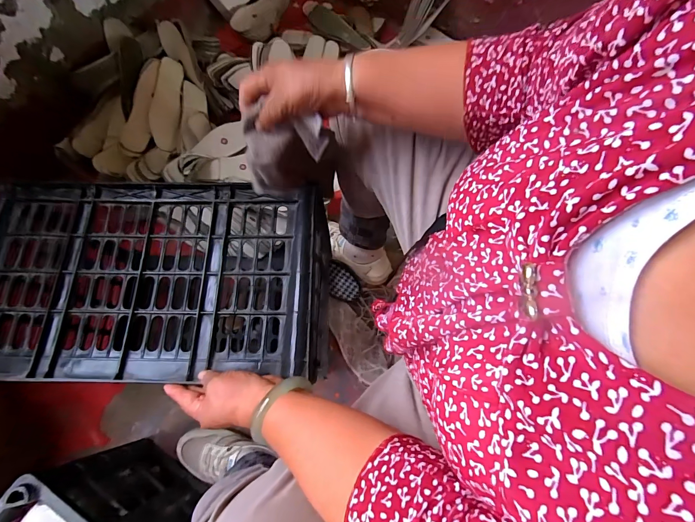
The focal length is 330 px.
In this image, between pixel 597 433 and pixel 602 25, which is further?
pixel 602 25

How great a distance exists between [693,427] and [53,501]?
62.1cm

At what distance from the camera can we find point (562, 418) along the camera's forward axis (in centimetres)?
14.7

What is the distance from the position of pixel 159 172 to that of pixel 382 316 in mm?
716

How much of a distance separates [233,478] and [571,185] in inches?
20.78

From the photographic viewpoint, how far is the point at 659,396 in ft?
0.407

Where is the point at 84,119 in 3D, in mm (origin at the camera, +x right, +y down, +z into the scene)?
(-646, -348, 824)

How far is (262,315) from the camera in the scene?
43.2 centimetres

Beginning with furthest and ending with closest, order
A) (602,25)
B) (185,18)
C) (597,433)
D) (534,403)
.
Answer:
(185,18) → (602,25) → (534,403) → (597,433)

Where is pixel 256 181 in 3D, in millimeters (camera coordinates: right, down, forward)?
(-111, -96, 405)

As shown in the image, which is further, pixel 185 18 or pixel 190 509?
pixel 185 18

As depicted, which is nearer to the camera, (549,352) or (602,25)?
(549,352)

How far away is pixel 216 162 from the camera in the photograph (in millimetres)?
763

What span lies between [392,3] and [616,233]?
1.101 metres

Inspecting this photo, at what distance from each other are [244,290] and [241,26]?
39.68 inches

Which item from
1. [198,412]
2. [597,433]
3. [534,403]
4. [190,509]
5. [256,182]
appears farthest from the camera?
[190,509]

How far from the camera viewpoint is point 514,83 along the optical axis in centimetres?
30.7

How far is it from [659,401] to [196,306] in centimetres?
44.5

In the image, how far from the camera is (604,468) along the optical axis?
0.441 feet

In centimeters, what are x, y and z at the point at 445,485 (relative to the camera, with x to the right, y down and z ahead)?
(7.0, 16.0, 23.8)

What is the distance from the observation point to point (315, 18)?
1.010 meters

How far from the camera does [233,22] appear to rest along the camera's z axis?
105.0cm

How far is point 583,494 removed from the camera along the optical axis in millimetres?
139
